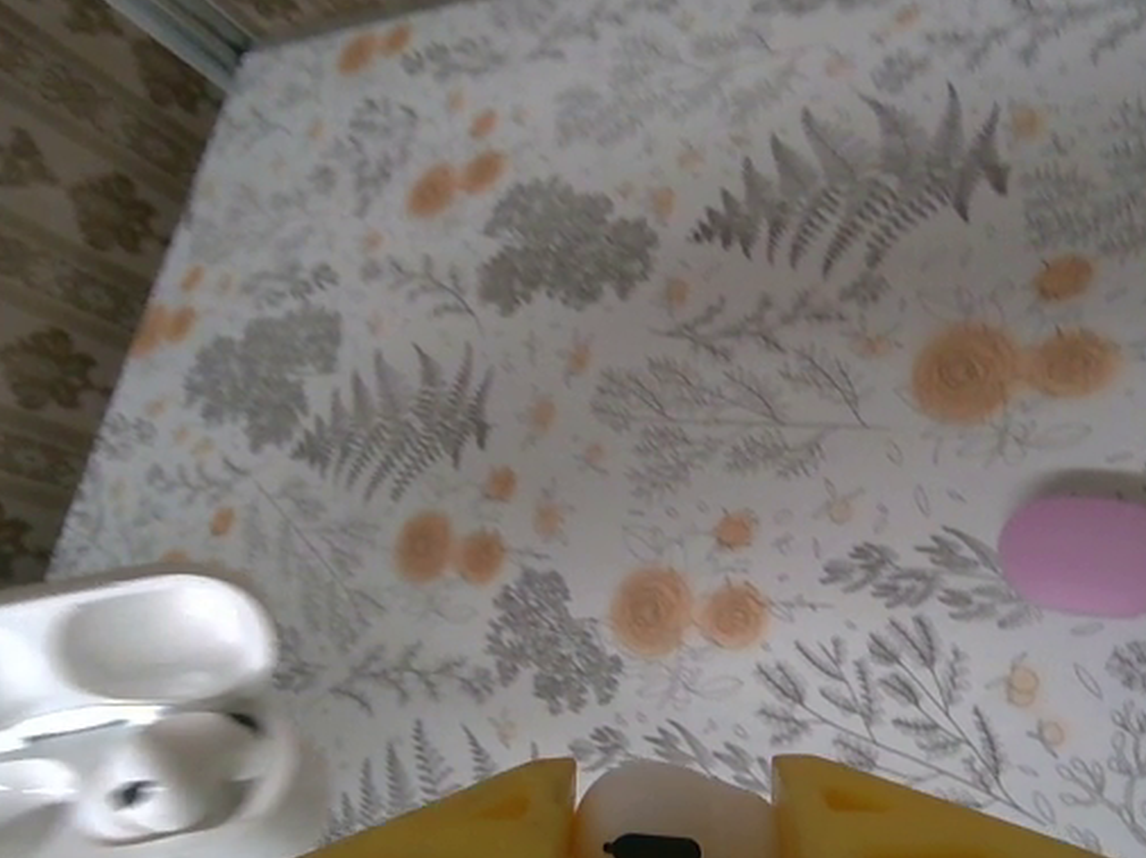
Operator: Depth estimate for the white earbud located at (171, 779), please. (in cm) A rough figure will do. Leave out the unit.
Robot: 11
